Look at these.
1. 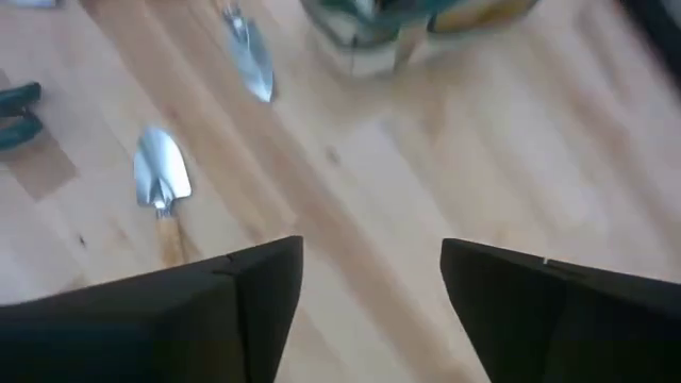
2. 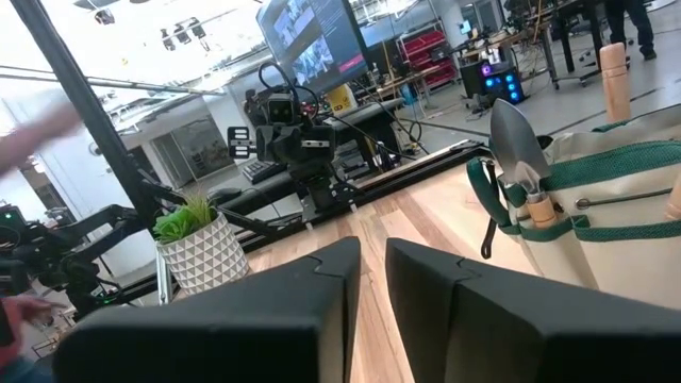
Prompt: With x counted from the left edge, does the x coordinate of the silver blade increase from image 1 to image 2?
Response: yes

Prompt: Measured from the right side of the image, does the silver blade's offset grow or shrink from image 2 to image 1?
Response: grow

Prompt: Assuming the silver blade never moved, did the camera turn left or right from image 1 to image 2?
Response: left

